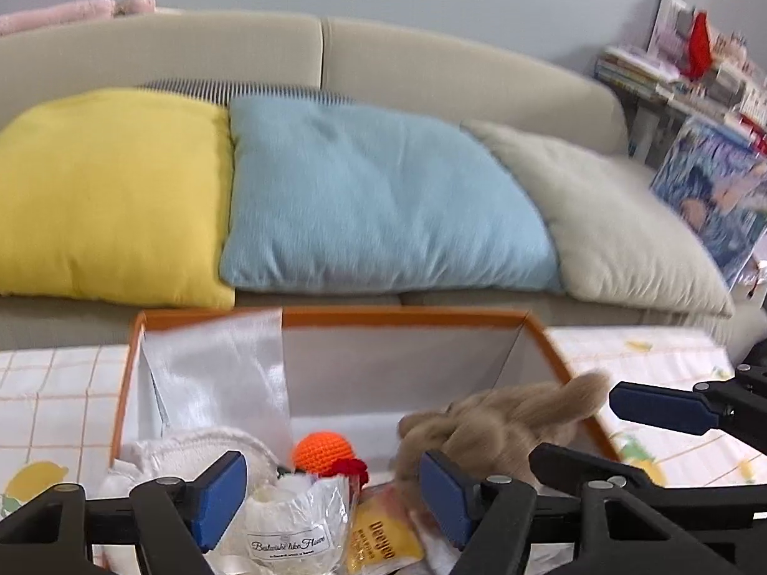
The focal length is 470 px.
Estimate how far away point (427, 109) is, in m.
1.000
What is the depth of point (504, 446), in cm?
21.2
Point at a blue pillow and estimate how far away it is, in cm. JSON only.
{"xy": [367, 195], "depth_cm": 48.7}
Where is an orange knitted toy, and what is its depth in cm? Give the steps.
Pixel: (324, 449)
Edges: (293, 448), (365, 462)
Size in pixels = sqrt((365 - 293)**2 + (462 - 448)**2) = 73 px
True size ~ 4.7 cm
Distance = focal length * true size / size in pixels = 470 * 4.7 / 73 = 30.3 cm
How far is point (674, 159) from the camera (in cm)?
76.8
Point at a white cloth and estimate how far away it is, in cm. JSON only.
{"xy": [194, 451], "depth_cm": 24.7}
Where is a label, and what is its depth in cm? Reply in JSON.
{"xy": [290, 544], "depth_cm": 21.0}
